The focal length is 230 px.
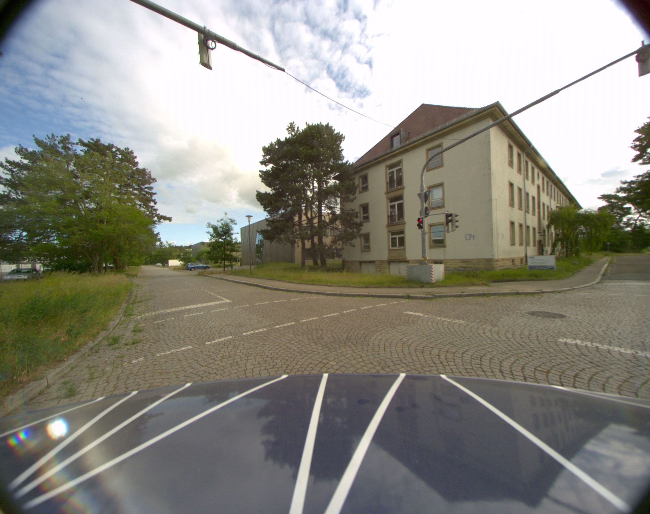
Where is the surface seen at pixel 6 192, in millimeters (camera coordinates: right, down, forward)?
(-37501, -7790, 26731)

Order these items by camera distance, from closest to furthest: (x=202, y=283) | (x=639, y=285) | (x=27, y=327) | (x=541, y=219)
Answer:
1. (x=27, y=327)
2. (x=639, y=285)
3. (x=202, y=283)
4. (x=541, y=219)

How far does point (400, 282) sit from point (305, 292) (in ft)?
16.0

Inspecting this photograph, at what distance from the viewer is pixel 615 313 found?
5.89 metres

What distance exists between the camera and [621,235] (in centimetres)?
5853

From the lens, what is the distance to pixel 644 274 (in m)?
14.1

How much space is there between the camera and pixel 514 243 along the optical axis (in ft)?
67.8

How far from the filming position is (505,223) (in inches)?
736

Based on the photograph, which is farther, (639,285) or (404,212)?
(404,212)

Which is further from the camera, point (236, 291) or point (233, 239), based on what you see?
point (233, 239)

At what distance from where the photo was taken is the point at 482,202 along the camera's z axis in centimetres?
1748

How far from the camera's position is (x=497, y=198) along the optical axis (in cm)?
1743

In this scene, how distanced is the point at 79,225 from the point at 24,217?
13.6ft

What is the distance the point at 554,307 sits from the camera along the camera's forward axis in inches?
274

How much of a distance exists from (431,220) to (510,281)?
28.3 ft

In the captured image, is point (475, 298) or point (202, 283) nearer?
point (475, 298)

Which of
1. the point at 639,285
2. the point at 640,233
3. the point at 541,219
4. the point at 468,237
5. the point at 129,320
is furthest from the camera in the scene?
the point at 640,233

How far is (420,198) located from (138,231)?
32.3 m

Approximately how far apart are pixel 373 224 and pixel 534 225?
1786 centimetres

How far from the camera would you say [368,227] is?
2644 cm

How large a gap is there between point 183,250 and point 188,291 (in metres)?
49.5

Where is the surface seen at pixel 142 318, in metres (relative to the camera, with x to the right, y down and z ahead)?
(-5.86, 1.88, 7.25)

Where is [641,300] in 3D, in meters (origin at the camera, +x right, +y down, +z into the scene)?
(10.22, 1.31, 7.40)
